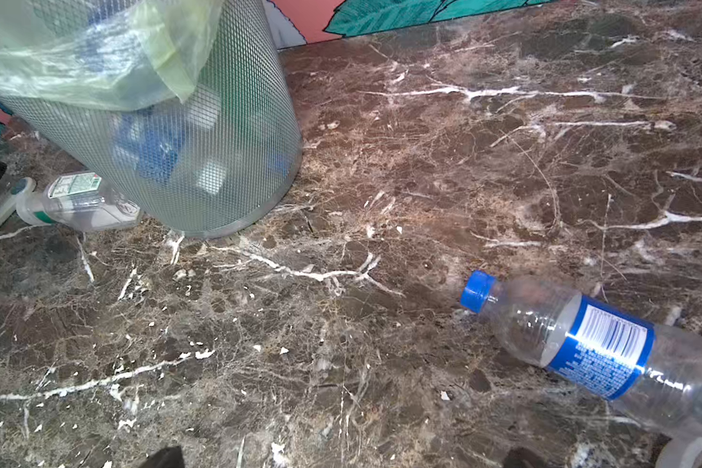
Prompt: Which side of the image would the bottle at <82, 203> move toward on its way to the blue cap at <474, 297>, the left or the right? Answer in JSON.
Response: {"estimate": "right"}

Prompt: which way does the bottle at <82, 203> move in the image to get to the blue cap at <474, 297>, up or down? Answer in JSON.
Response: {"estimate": "down"}

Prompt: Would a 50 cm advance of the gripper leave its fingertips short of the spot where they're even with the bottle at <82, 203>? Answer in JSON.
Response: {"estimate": false}

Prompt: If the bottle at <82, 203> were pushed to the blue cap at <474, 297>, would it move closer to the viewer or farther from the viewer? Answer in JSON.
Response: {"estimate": "closer"}

